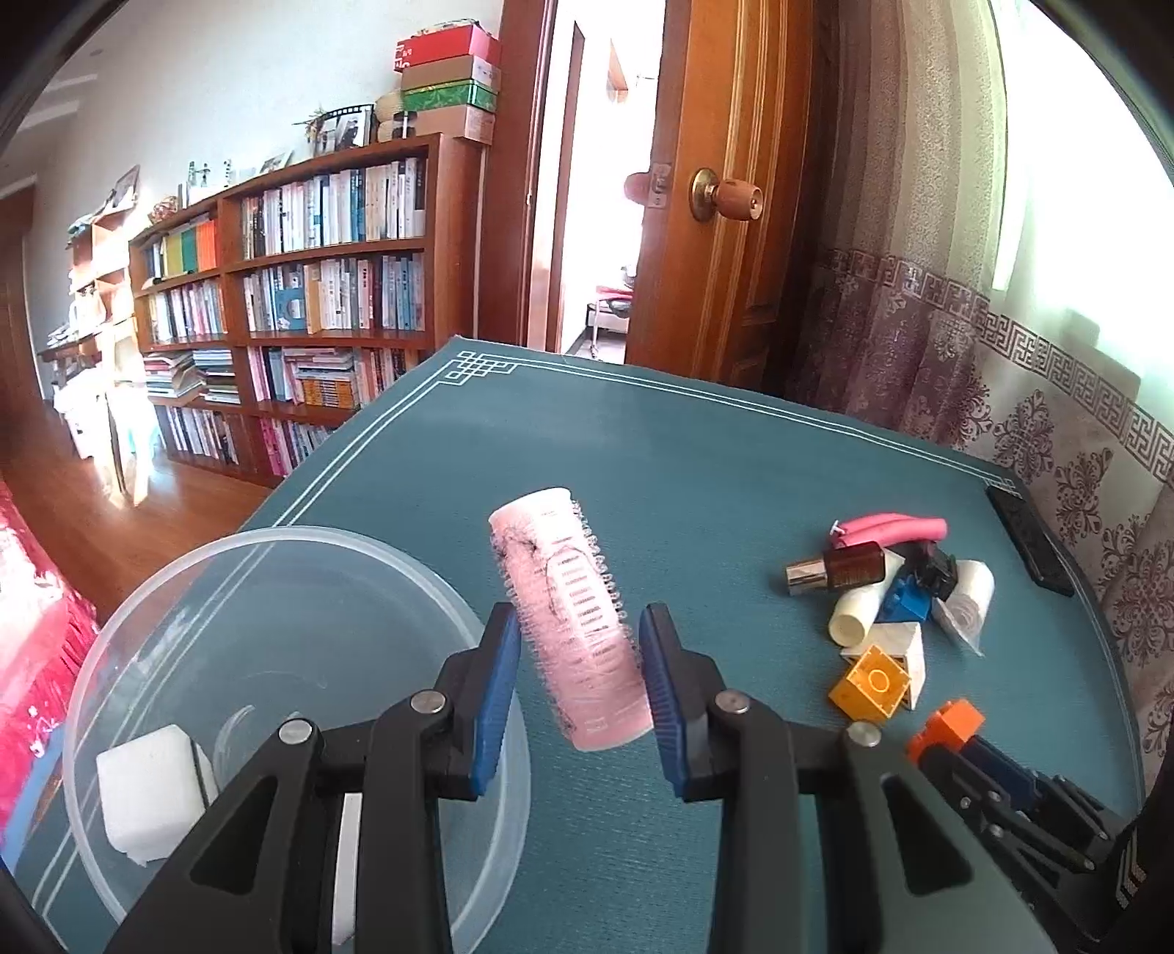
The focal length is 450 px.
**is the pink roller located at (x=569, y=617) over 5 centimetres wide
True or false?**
false

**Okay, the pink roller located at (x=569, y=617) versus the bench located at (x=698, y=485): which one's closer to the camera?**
the pink roller

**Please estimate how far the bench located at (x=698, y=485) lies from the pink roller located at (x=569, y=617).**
approx. 8.8 inches

